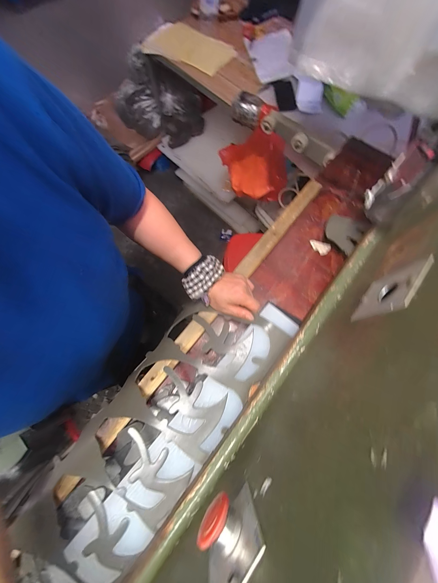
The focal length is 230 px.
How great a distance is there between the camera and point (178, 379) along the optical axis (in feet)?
1.322

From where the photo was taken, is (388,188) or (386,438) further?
(388,188)

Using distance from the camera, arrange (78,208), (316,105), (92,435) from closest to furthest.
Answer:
(78,208)
(92,435)
(316,105)

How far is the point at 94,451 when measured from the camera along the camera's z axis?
1.245 feet

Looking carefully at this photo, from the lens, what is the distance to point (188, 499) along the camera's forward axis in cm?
31.7

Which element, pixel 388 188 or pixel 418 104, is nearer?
pixel 388 188

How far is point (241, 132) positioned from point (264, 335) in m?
1.473

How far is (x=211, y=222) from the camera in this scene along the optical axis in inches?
62.09

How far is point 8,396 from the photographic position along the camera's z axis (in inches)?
8.52

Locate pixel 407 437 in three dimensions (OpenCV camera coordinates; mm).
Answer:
(100, 78, 122)

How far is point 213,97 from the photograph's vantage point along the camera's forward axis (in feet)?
3.076

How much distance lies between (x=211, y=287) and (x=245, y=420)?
22.1 cm

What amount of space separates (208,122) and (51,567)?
6.224 ft

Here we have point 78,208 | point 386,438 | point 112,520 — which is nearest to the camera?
point 386,438

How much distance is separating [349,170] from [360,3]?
30.2 cm

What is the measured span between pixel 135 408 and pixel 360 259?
18.72 inches

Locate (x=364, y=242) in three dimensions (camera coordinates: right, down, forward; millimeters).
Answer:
(277, -94, 437)

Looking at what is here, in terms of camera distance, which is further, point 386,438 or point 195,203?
point 195,203

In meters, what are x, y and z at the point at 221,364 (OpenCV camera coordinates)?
(0.005, 0.131, 0.409)

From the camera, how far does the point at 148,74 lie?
118.0 cm

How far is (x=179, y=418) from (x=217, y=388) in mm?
78

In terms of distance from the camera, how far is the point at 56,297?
225 millimetres

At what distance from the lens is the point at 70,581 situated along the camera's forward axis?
31.4 centimetres
